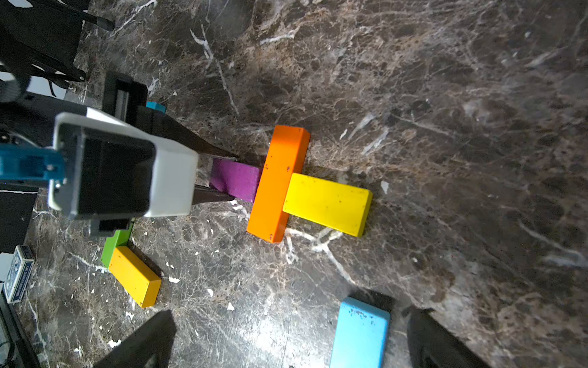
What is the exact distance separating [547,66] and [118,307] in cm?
45.2

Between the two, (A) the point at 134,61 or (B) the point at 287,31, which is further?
(A) the point at 134,61

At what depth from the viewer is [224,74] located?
0.27 m

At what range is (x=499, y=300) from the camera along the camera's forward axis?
0.410 ft

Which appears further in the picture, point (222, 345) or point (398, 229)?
point (222, 345)

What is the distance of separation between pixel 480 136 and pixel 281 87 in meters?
0.16

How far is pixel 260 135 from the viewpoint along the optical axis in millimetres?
224

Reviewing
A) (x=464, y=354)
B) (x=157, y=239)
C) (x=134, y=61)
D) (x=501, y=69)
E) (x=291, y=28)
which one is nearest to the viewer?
(x=464, y=354)

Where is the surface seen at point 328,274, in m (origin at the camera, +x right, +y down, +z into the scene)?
(0.025, 0.062, 0.169)

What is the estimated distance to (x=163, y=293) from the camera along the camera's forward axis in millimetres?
252

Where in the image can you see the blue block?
(358, 343)

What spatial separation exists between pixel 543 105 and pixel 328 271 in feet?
0.51

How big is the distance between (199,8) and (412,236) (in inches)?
14.41

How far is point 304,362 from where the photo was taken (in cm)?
16.6

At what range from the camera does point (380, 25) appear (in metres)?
0.18

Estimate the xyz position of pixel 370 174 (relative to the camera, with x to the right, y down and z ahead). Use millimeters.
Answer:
(55, -6, 168)

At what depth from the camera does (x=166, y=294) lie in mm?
249

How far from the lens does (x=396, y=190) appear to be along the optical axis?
15.8 centimetres
